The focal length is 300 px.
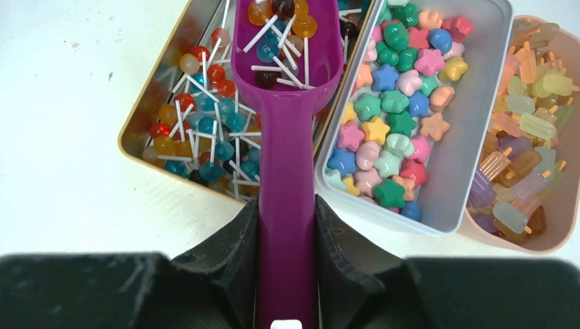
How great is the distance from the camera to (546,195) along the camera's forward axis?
0.792 feet

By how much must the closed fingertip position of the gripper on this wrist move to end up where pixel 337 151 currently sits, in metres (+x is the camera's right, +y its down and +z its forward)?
(0.038, -0.030, 0.081)

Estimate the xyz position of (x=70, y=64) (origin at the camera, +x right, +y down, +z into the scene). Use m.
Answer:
(-0.167, -0.078, 0.222)

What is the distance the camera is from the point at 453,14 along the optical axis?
9.85 inches

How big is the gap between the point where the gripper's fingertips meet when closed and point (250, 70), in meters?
0.08

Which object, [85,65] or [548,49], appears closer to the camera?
[85,65]

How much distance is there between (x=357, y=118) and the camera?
0.799ft

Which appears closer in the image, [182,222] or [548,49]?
[182,222]

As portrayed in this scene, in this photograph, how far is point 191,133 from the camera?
0.20 meters

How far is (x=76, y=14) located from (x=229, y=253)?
0.834 feet

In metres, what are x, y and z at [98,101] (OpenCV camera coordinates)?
(-0.145, -0.050, 0.221)

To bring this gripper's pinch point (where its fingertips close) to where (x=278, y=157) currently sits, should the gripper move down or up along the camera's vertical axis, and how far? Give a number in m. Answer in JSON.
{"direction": "up", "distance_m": 0.022}

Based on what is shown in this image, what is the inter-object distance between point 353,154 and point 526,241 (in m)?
0.15

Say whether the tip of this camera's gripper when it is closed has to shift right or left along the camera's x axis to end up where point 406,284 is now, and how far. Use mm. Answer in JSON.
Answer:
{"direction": "right", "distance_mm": 16}

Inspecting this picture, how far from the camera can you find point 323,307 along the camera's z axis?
0.10m

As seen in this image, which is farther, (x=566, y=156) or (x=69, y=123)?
(x=566, y=156)

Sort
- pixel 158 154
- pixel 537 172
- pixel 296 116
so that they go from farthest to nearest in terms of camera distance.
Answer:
pixel 537 172
pixel 158 154
pixel 296 116

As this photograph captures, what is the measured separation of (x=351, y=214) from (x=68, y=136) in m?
0.22

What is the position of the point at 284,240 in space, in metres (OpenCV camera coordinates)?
(-0.002, 0.028, 0.113)

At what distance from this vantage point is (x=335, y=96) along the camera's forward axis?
203mm

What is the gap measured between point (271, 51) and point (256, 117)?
0.214 ft

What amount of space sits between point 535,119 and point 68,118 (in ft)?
1.21

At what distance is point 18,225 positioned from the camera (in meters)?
0.20

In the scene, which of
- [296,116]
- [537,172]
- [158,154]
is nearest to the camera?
[296,116]

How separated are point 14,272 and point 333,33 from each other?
166 mm

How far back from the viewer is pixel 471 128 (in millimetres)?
212

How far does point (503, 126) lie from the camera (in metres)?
0.24
